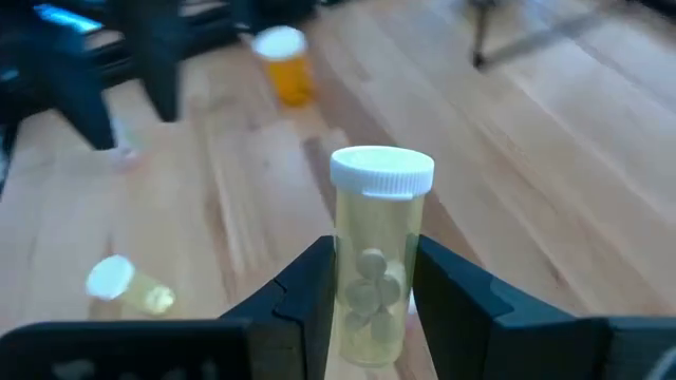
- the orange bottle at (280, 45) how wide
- Side to side, the width of the orange bottle at (280, 45) is about 43 mm.
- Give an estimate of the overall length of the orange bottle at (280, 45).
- The actual length of the orange bottle at (280, 45) is close to 78 mm.
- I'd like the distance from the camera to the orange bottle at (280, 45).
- The distance between the lens and the orange bottle at (280, 45) is 326 mm.
